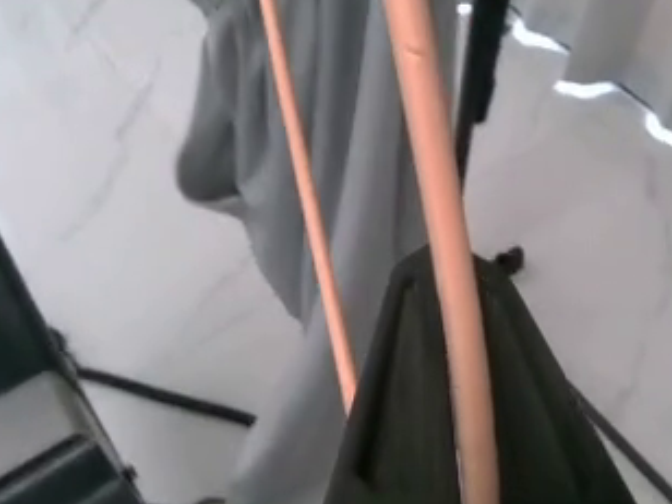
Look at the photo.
(1) The point at x=230, y=365 vs the point at x=489, y=25: is the first one farther from the camera?
Solution: Yes
(2) Could you check which is nearer to the camera, the point at x=18, y=382 or the point at x=644, y=304?
Solution: The point at x=18, y=382
(3) Looking at this photo, what's the depth of the point at x=629, y=25? (in metres) No need to be exact.
Solution: 1.52 m
(4) the depth at the point at x=49, y=470? (in metres) No need to be exact.
Solution: 0.43 m
(5) Depth estimate for the point at x=208, y=461, please. (in metres) No need to be exact.
Solution: 1.12 m
